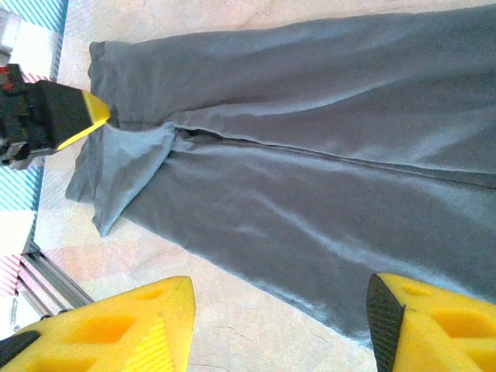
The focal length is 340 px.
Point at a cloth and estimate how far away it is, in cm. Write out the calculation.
Position in the image: (313, 155)
Endpoints: (305, 23), (333, 328)
Span in pixels = √((333 − 305)² + (328 − 23)²) = 306 px
Actual span ≈ 24.7 cm
Distance from the camera = focal length × actual span / span in pixels = 340 × 24.7 / 306 = 27.4 cm
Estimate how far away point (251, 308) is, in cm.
30.8
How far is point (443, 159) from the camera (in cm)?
22.0
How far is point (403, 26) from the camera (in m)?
0.24
